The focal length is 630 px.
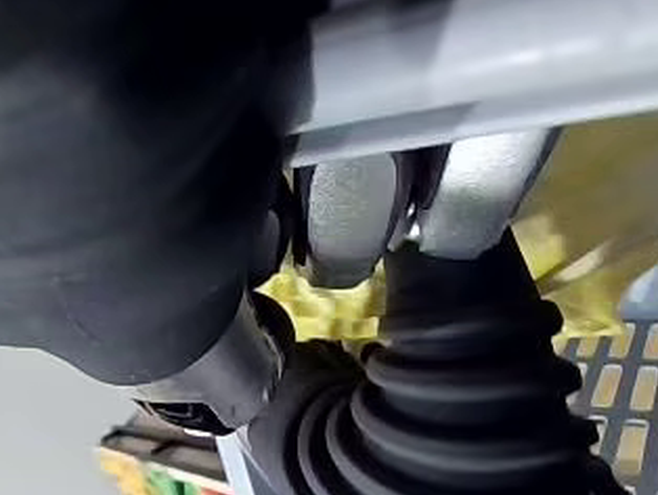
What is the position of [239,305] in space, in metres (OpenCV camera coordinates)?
(-0.012, 0.008, 0.087)

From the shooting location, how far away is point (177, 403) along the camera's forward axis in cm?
9.8

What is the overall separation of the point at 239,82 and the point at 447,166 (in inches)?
1.67

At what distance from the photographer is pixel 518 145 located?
0.08 meters

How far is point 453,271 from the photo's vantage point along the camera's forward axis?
0.460 ft

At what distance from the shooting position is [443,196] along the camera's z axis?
96mm

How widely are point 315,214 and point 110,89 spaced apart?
2.00 inches

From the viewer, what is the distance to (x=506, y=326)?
0.14 meters

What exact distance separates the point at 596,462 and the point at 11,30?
0.498 feet

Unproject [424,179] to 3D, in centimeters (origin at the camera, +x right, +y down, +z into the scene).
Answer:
(1.3, -0.9, 9.6)

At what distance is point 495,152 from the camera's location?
0.282ft

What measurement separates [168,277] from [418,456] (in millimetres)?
97

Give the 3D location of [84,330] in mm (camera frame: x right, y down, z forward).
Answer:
(-26, 9, 65)

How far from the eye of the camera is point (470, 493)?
0.14 m

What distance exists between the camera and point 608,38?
51mm

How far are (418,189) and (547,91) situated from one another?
0.137 ft

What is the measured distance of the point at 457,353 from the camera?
0.14 meters
